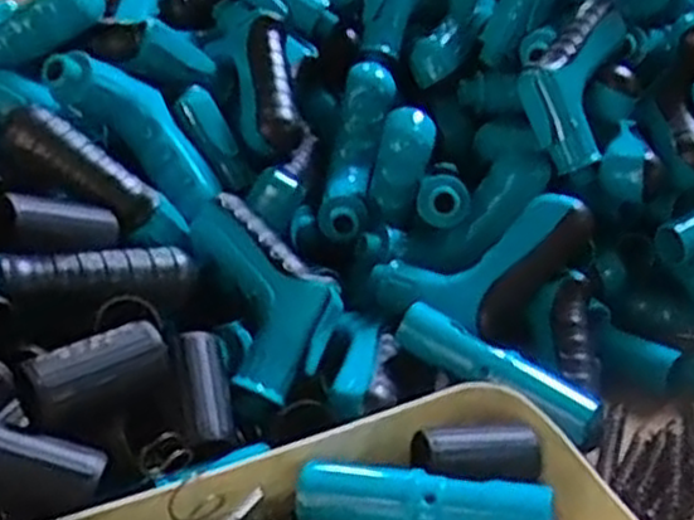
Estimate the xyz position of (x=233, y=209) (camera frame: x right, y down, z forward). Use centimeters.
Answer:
(-6.7, -3.1, 55.6)

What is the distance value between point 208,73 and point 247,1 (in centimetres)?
9.0

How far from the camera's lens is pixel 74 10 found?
615 mm

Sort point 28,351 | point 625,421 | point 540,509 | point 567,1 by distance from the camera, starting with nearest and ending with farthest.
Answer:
point 540,509 < point 28,351 < point 625,421 < point 567,1

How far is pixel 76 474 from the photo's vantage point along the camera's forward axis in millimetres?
411

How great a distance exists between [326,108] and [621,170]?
0.810 feet

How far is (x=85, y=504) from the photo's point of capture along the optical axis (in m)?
0.414

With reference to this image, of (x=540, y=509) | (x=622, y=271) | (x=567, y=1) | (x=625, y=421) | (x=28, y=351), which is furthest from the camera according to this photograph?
(x=567, y=1)

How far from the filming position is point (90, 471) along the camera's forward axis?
0.411 metres

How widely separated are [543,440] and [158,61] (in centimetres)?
36.4

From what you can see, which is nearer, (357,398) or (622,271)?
(357,398)

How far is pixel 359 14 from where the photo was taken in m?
0.721

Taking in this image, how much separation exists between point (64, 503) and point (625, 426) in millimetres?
315

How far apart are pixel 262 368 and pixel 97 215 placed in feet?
0.413

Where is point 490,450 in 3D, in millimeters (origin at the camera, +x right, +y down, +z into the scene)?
(72, 95, 444)

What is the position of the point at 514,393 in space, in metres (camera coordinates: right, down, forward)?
(0.090, 0.072, 0.478)

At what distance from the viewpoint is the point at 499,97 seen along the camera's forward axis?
2.127ft

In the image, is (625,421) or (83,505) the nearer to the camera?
(83,505)

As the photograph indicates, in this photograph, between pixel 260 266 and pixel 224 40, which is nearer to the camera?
pixel 260 266

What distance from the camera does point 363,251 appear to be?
1.930ft

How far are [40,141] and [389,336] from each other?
231 millimetres

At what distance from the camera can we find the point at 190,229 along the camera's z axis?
55.9 centimetres

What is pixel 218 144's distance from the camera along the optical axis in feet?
2.038
